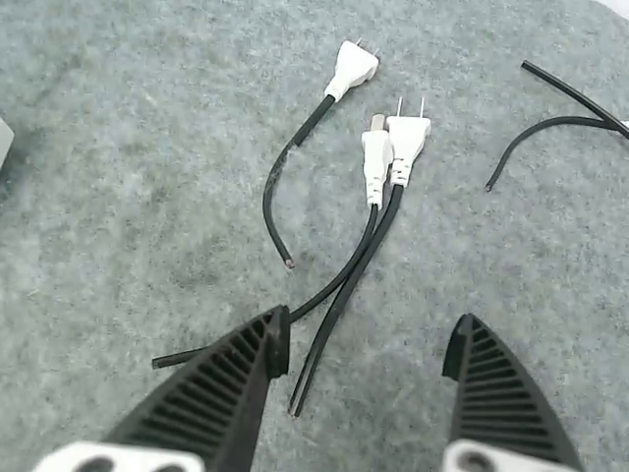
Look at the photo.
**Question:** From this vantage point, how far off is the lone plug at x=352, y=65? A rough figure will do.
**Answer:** 251 mm.

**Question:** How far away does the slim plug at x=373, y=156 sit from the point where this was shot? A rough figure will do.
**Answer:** 233 mm.

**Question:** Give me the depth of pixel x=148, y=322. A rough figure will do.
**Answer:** 183 mm.

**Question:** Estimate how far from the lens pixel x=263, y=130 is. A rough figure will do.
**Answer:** 230 mm.

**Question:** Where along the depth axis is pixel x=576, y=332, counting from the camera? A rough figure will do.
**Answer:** 229 mm.

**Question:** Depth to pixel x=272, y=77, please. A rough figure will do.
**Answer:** 244 mm.

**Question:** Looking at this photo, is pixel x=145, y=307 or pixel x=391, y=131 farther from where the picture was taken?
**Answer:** Pixel x=391, y=131.

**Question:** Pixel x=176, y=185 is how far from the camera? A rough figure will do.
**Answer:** 207 mm.

